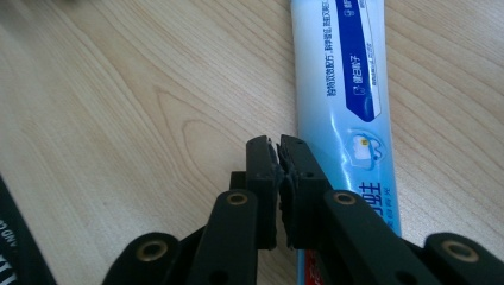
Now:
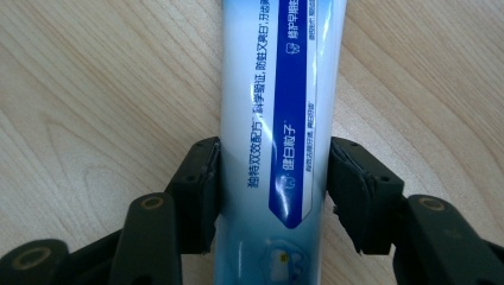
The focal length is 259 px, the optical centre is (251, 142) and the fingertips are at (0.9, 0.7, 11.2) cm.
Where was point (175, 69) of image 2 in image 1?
[253, 50]
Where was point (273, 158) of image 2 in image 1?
[345, 76]
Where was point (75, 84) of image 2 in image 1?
[179, 65]
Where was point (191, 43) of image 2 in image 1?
[265, 32]
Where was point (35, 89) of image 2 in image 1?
[151, 71]
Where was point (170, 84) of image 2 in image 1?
[250, 60]
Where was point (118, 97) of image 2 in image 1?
[210, 71]
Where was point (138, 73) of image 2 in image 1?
[226, 54]
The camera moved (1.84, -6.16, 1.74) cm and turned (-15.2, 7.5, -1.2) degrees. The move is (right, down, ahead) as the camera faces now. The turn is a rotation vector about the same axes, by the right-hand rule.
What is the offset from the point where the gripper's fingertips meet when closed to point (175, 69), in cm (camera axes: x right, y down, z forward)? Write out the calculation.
Match in image 1: (253, 50)
Lens distortion: small
Without the rotation = (253, 50) rotated by (15.2, -7.5, 1.2) degrees = (220, -39)
Shift in y = -39 − 69 = -108 px
Pixels from centre = -39 − 142 = -181 px
Depth = (focal length × move down − pixels from centre × move ahead) ÷ shift = (259 × (-6.16) − (-181) × 1.74) ÷ (-108) = (-1595.44 − (-314.94)) ÷ (-108) = -1280.5 ÷ (-108) = 11.9 cm
Right of the camera = (x − centre x) × depth ÷ focal length = (175 − 251) × 11.9 ÷ 259 = -3.5 cm
Down from the camera = (y − centre y) × depth ÷ focal length = (69 − 142) × 11.9 ÷ 259 = -3.4 cm
From the fingertips = (right, down, depth) − fingertips = (-3.5, -3.4, 11.9) − (0.9, 0.7, 11.2) = (-4.4, -4.1, 0.7) cm
Between the fingers? no
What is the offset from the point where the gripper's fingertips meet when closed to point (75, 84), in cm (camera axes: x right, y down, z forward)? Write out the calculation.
Match in image 1: (179, 65)
Lens distortion: small
Without the rotation = (179, 65) rotated by (15.2, -7.5, 1.2) degrees = (131, -27)
Shift in y = -27 − 84 = -111 px
Pixels from centre = -27 − 142 = -169 px
Depth = (focal length × move down − pixels from centre × move ahead) ÷ shift = (259 × (-6.16) − (-169) × 1.74) ÷ (-111) = (-1595.44 − (-294.06)) ÷ (-111) = -1301.38 ÷ (-111) = 11.7 cm
Right of the camera = (x − centre x) × depth ÷ focal length = (75 − 251) × 11.7 ÷ 259 = -8.0 cm
Down from the camera = (y − centre y) × depth ÷ focal length = (84 − 142) × 11.7 ÷ 259 = -2.6 cm
From the fingertips = (right, down, depth) − fingertips = (-8.0, -2.6, 11.7) − (0.9, 0.7, 11.2) = (-8.9, -3.3, 0.5) cm
Between the fingers? no
